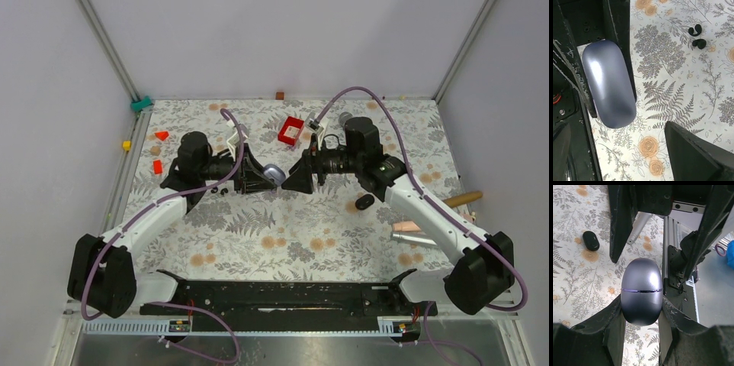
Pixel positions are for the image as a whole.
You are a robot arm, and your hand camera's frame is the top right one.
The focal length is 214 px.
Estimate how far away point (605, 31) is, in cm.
18.8
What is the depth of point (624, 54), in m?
0.16
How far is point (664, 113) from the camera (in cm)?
41.3
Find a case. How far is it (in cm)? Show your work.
Pixel: (608, 83)
Edge pixels: (597, 41), (622, 127)
Apparent size = sqrt((622 - 597)^2 + (127 - 41)^2) = 90 px
True size ≈ 5.9 cm
Distance = focal length * true size / apparent size = 214 * 5.9 / 90 = 14.0 cm
